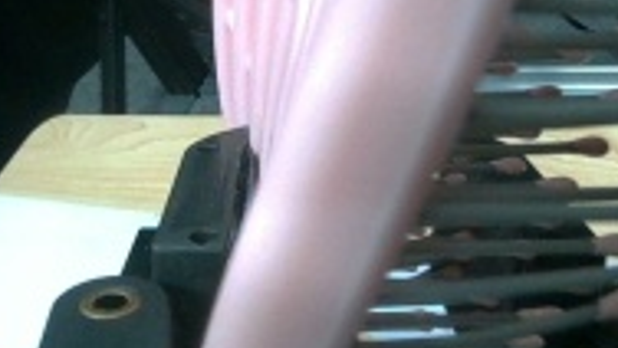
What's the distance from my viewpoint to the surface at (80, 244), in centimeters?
approx. 41.9 centimeters
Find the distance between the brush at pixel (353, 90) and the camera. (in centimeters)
approx. 4.6 centimeters
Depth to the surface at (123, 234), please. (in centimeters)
approx. 41.1 centimeters
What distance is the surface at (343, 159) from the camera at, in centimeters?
approx. 4.8 centimeters
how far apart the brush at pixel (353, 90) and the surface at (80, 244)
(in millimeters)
approx. 401 millimeters
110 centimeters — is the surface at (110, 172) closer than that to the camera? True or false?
true
